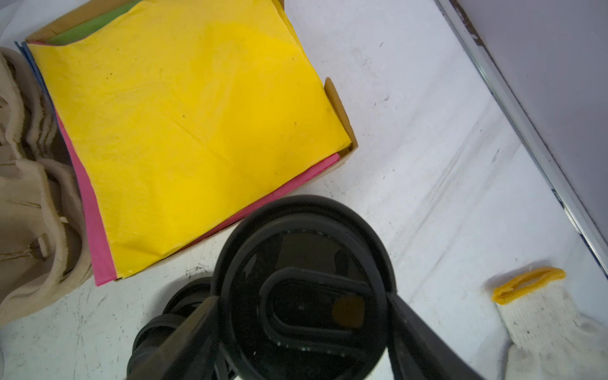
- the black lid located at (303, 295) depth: 9.1 cm
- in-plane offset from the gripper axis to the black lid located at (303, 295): right: 0.1 cm and up: 0.8 cm
